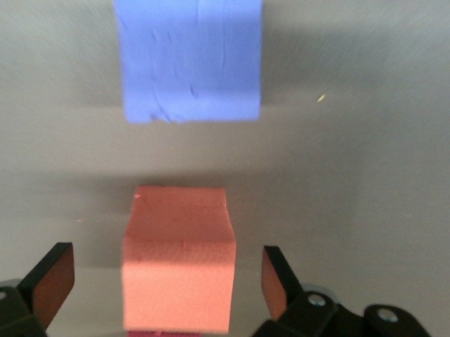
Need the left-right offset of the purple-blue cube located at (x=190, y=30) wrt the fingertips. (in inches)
right 0.4 inches

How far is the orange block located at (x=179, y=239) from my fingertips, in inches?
about 0.5 inches

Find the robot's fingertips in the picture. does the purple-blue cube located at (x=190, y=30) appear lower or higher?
higher

